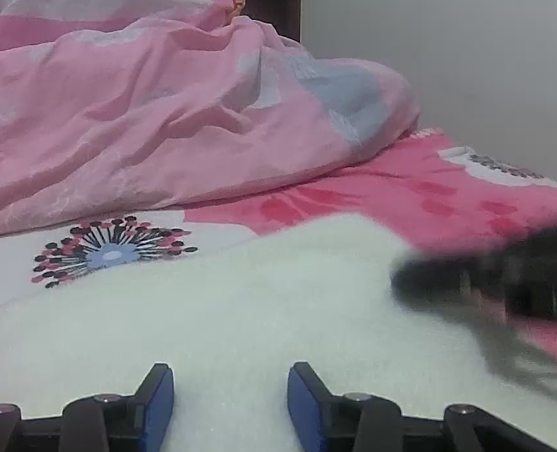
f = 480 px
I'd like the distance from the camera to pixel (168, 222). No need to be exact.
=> 43 cm.
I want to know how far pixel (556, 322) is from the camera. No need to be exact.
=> Maybe 14 cm.
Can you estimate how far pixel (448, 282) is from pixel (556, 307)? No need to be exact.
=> It's about 5 cm.
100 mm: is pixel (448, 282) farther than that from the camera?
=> yep
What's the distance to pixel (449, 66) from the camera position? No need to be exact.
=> Its depth is about 151 cm.
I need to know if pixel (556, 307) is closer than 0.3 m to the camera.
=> yep
